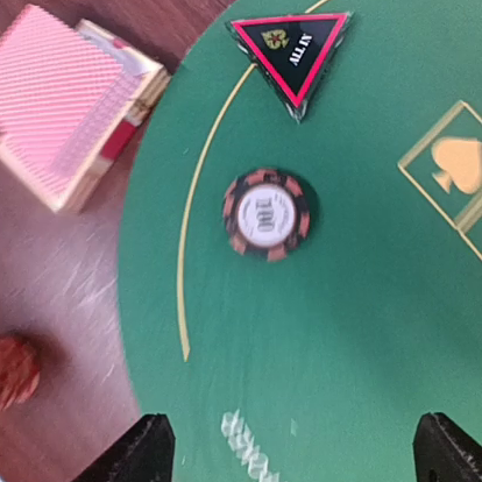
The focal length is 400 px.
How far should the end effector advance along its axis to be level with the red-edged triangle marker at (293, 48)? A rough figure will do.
Roughly 14 centimeters
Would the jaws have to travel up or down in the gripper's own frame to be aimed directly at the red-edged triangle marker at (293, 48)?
Up
